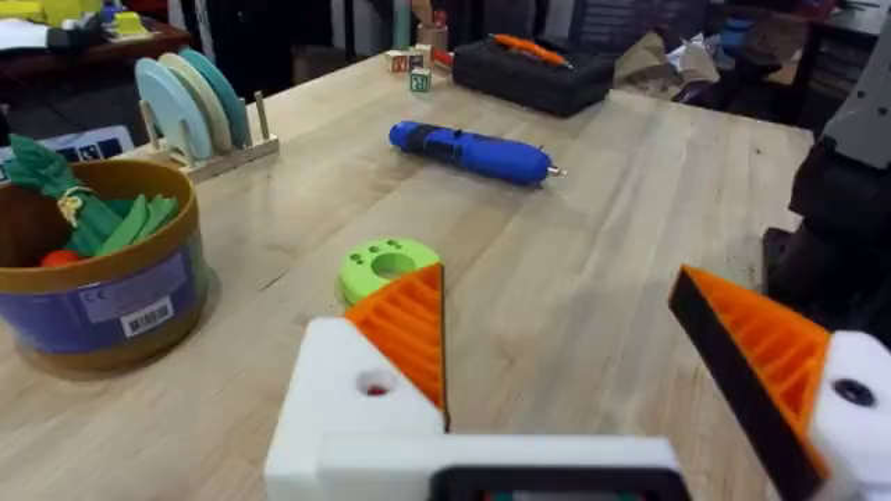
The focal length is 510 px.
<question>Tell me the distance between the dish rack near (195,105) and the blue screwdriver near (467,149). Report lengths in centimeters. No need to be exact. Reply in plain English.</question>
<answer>The actual distance between the dish rack near (195,105) and the blue screwdriver near (467,149) is close to 29 centimeters.</answer>
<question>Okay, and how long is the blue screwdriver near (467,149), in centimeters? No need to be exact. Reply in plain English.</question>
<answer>Measured along its longest side, the blue screwdriver near (467,149) is about 22 centimeters.</answer>
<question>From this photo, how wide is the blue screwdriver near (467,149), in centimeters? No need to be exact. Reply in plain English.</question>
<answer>The width of the blue screwdriver near (467,149) is 5 centimeters.</answer>
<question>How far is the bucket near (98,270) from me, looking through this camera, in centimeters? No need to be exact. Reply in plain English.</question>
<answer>The bucket near (98,270) has a depth from the camera of 29 centimeters.</answer>
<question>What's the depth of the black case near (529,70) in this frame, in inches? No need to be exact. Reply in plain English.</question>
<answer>Looking through the camera, the black case near (529,70) is about 31 inches away.</answer>
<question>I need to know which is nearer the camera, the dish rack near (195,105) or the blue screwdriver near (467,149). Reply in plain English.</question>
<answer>Of the two, the dish rack near (195,105) and the blue screwdriver near (467,149), the one nearest the camera is the dish rack.</answer>
